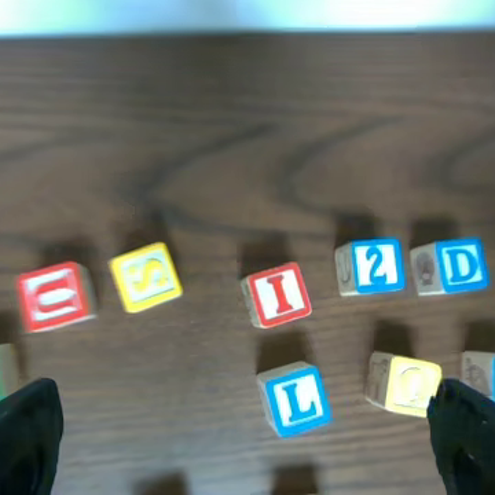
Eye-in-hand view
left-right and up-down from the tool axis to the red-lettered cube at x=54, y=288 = Left by 95 millimetres / down by 46 millimetres
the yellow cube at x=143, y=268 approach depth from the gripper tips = 135 millimetres
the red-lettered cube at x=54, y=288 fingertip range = 163 millimetres
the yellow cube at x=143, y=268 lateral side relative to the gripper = Left
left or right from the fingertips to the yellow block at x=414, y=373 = Right
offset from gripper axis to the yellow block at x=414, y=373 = Right by 96 millimetres / down by 99 millimetres
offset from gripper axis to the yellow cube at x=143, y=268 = Left by 51 millimetres / down by 41 millimetres
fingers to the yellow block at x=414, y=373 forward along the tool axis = 121 millimetres
